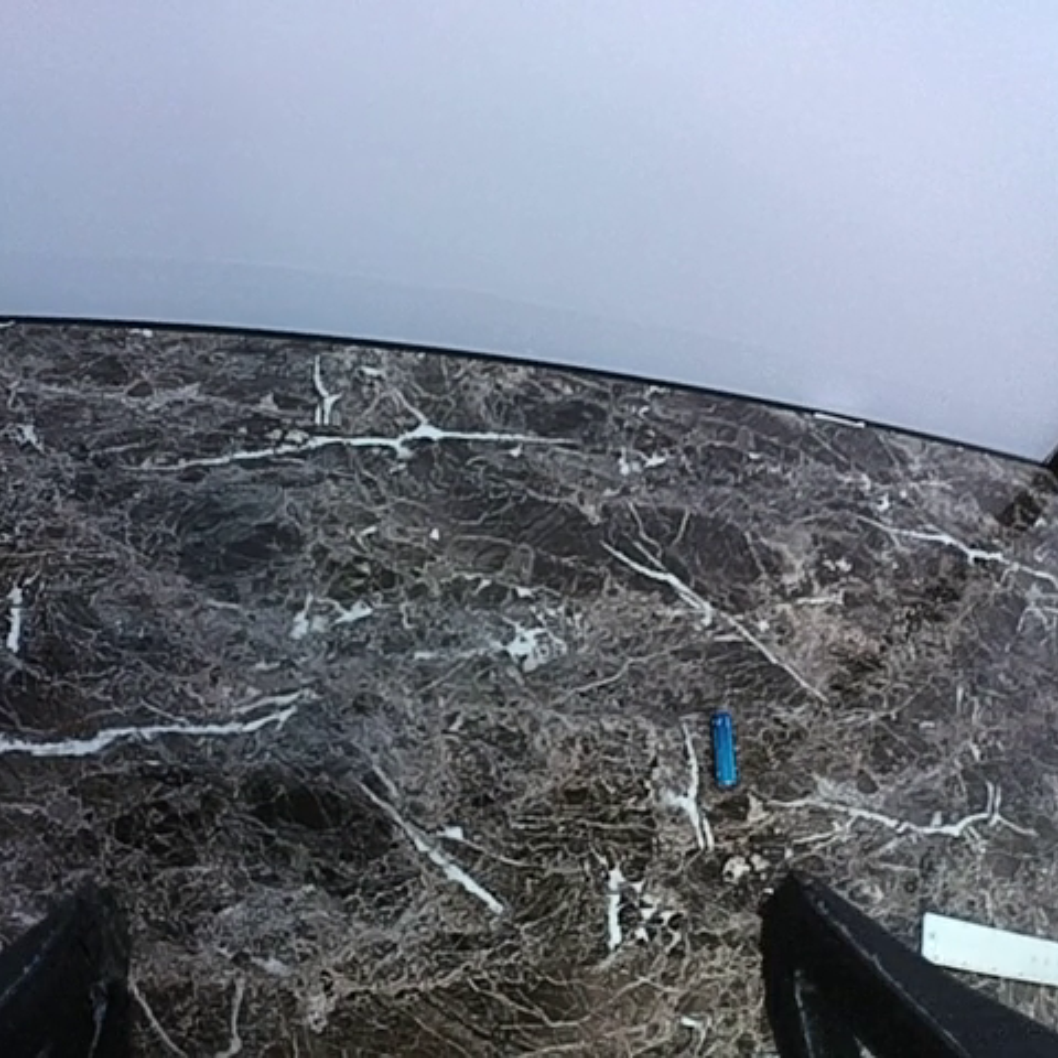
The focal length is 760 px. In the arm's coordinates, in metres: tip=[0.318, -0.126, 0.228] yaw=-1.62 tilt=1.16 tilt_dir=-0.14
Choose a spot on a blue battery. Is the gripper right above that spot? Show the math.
Blue battery: pixel (721, 726)
Spot straight below the gripper: (328, 1031)
Error right in the picture ≈ 0.195 m
Error up in the picture ≈ 0.150 m
Picture right, in the arm's axes = (cos(yaw), sin(yaw)) = (cos(-1.62), sin(-1.62)) = (-0.049, -0.999)
Picture up, in the arm's axes = (-sin(yaw), cos(yaw)) = (0.999, -0.049)
Move = error right × picture right + error up × picture up = 0.195 × (-0.049, -0.999) + 0.150 × (0.999, -0.049) = (0.140, -0.202) m
New position = tip + move = (0.318, -0.126) + (0.140, -0.202) = (0.458, -0.328) m
Length of the move = √(0.140² + (-0.202)²) = 0.246 m
Lined up (within 0.02 m)? 0.246 ≥ 0.02, so no
